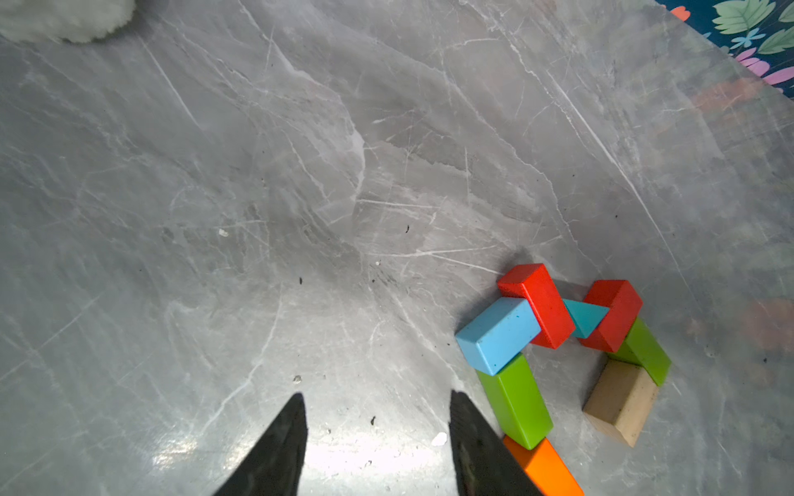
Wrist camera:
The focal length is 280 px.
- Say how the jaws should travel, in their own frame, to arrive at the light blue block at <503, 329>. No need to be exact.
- Right 3 inches; down 2 inches; forward 4 inches.
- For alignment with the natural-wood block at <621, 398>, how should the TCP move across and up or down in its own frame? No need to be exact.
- Right 8 inches; down 5 inches.
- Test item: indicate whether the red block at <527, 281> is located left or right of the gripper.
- Right.
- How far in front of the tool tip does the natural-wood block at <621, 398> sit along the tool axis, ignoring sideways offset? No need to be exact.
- 4 inches.
